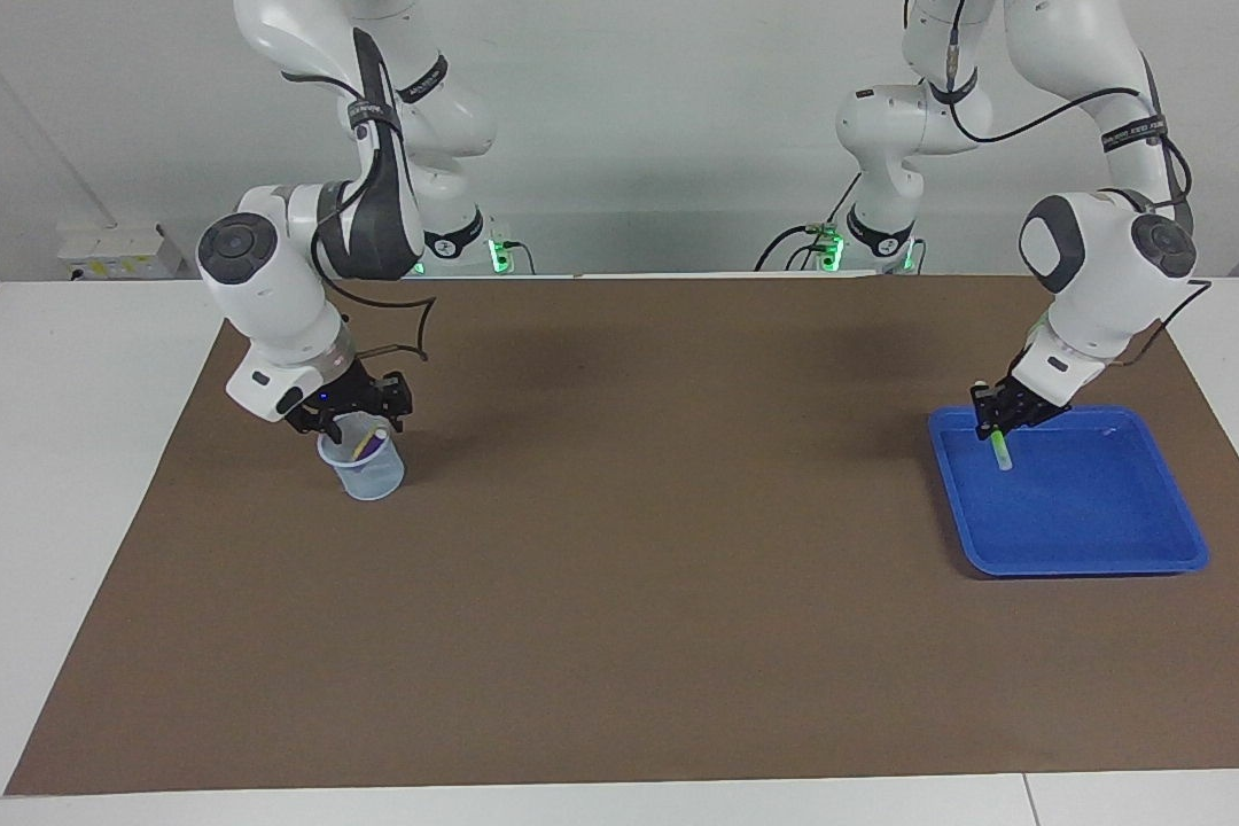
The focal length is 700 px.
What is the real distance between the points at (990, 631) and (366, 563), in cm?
80.5
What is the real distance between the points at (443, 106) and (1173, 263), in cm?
96.8
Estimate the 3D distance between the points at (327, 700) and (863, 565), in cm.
68.2
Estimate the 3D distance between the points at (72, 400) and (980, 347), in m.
1.421
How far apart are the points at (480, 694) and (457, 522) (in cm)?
23.4
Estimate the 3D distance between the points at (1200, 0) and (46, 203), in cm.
275.1
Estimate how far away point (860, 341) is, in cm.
117.0
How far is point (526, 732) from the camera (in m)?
0.811
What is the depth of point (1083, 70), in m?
0.755
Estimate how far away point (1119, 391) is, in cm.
111.8
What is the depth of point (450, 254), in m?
1.294
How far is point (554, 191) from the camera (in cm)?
184.1
